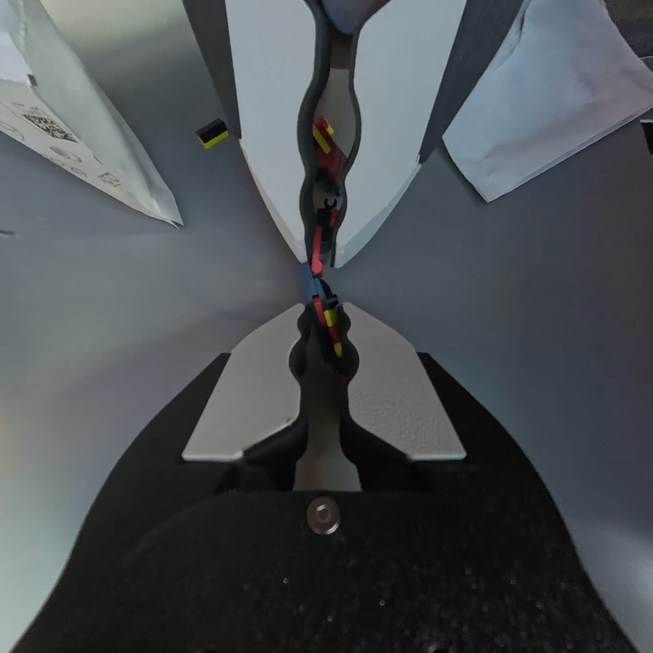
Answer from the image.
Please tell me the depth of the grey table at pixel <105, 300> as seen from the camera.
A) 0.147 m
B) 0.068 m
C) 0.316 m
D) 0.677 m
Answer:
A
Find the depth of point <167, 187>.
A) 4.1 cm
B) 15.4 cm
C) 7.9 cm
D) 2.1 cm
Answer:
B
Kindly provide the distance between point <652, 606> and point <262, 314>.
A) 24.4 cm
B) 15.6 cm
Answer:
A
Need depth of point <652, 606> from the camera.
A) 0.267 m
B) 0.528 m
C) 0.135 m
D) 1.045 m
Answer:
C
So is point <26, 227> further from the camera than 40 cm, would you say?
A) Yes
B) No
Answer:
B
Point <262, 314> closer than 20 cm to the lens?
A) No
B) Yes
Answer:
B
